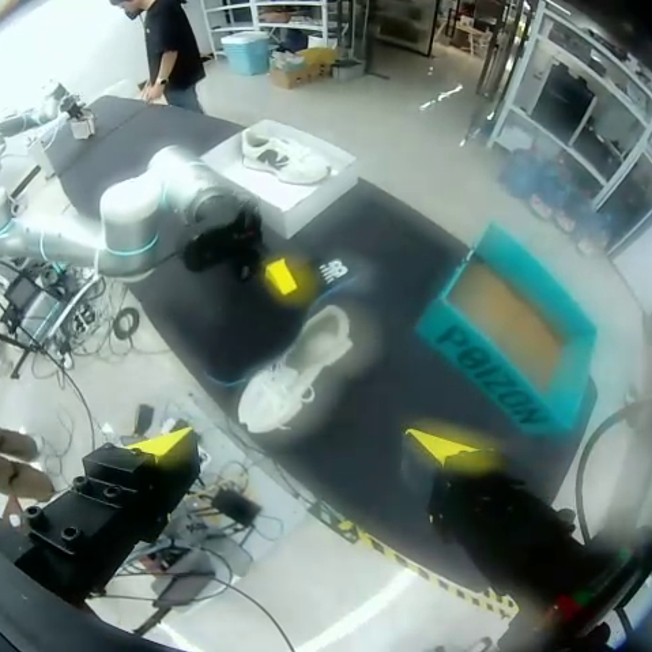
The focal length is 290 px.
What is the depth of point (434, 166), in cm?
184.2
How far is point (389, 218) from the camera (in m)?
0.705
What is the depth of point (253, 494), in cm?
107.8
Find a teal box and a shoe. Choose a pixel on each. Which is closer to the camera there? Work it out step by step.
Teal box: at (541, 411), depth ≈ 41.0 cm
Shoe: at (275, 395), depth ≈ 49.3 cm
Comparison: 41.0 < 49.3
Closer: teal box
